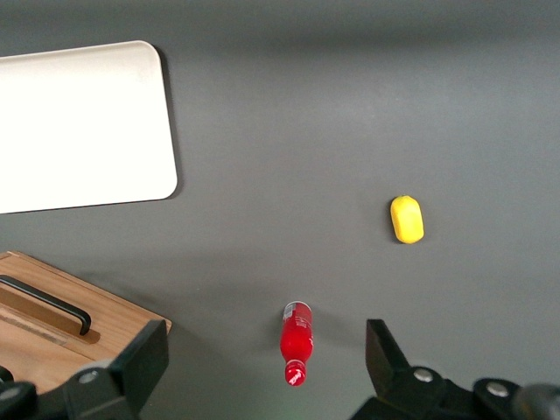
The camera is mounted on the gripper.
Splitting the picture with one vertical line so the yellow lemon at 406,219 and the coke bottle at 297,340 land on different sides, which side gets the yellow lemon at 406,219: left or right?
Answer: right
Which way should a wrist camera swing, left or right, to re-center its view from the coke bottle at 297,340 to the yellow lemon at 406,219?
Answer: right
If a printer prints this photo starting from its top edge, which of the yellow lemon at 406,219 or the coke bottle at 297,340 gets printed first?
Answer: the yellow lemon
